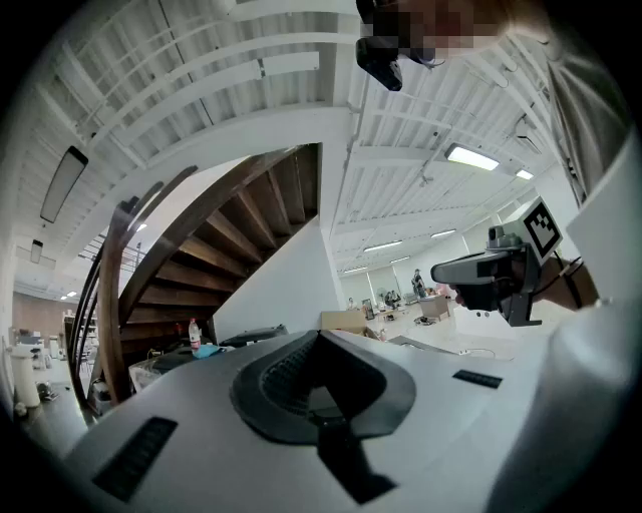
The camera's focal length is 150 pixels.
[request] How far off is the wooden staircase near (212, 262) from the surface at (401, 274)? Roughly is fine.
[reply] 596 cm
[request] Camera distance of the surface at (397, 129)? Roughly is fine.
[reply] 114 cm
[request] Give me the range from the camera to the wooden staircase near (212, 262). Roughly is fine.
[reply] 116 cm
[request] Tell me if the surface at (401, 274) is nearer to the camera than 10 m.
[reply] Yes
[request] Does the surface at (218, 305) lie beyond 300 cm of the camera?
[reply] No
